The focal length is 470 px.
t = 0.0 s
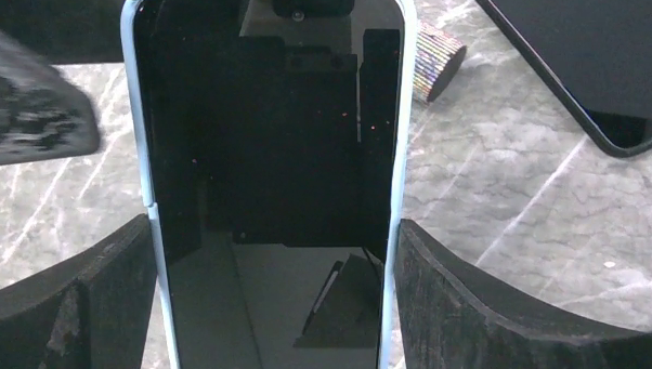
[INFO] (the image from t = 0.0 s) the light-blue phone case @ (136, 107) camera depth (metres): 0.120
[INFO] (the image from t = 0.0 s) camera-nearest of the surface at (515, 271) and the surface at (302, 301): surface at (302, 301)
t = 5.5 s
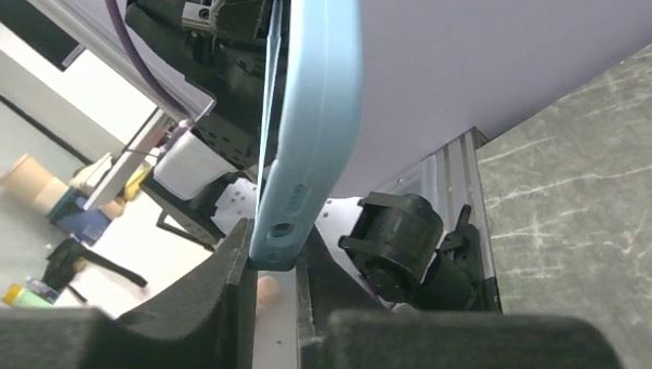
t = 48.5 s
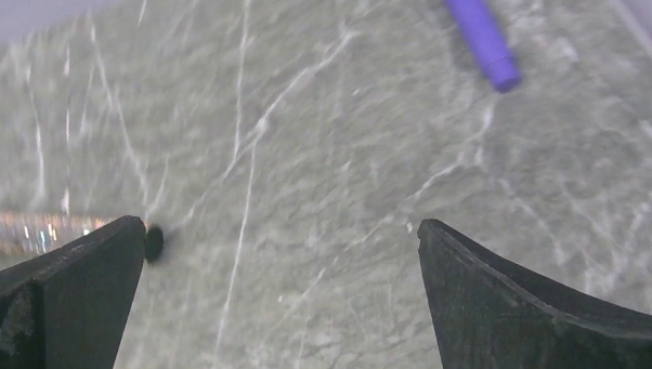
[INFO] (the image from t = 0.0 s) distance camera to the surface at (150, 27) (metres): 0.113
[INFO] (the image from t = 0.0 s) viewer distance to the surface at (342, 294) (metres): 0.149
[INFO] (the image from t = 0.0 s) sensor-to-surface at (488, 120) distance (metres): 0.281
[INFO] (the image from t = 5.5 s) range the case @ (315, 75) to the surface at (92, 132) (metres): 3.366
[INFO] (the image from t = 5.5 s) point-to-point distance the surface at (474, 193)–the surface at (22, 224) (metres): 2.785
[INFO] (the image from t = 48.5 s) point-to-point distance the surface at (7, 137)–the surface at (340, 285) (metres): 0.454
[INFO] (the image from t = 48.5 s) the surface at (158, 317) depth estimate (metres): 0.427
